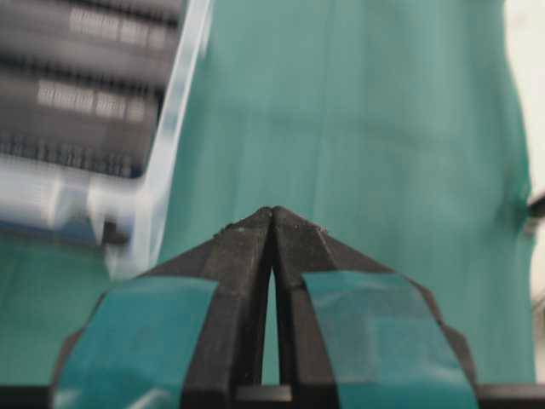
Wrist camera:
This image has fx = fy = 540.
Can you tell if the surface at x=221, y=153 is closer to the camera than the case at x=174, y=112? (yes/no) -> no
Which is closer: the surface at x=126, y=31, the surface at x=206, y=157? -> the surface at x=126, y=31
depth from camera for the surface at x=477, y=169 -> The surface at x=477, y=169 sits about 58.7cm away.
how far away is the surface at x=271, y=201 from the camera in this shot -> About 51.5cm.
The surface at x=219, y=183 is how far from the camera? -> About 51.0cm from the camera.
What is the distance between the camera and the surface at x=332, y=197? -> It's 53.4cm away.
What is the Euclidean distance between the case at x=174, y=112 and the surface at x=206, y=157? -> ~17.2cm
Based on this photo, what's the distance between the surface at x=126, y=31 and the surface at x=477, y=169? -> Approximately 38.9cm.
